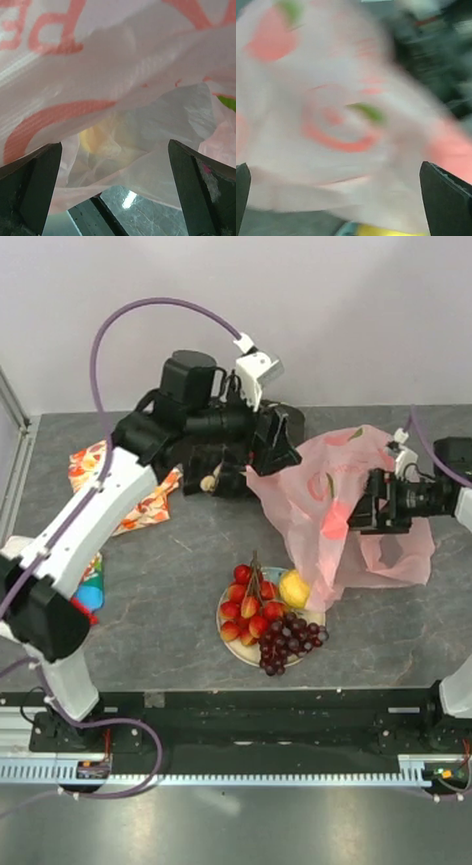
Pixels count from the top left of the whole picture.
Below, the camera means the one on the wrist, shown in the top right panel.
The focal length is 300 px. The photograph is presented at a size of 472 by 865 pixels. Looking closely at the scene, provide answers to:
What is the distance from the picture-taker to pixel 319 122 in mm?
306

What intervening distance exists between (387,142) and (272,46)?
0.151 m

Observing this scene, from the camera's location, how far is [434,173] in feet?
0.435

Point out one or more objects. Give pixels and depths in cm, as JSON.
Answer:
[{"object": "bag", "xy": [318, 101], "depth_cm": 29.9}]

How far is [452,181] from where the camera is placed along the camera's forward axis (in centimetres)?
12.0

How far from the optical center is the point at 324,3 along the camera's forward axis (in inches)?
12.38

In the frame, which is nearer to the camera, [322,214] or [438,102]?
[438,102]

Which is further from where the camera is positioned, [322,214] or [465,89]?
[322,214]

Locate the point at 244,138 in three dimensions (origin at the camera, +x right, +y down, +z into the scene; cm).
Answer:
(-11.9, 2.2, 32.0)

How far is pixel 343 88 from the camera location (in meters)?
0.291

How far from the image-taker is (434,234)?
12.8 centimetres

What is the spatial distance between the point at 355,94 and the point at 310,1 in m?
0.110

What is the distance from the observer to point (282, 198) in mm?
332

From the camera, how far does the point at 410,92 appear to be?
29.2 centimetres

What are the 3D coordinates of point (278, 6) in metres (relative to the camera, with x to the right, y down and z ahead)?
(-0.078, -0.115, 0.309)

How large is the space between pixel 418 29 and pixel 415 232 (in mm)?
230

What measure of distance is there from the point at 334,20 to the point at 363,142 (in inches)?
5.00

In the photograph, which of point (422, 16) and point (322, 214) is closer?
point (422, 16)
